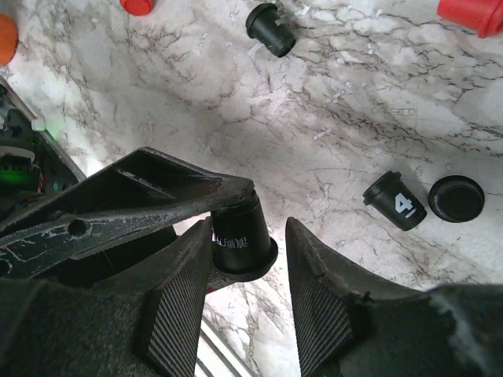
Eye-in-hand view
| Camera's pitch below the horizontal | 64° |
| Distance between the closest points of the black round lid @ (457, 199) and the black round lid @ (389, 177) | 0.026 m |
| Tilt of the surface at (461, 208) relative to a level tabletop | 3° |
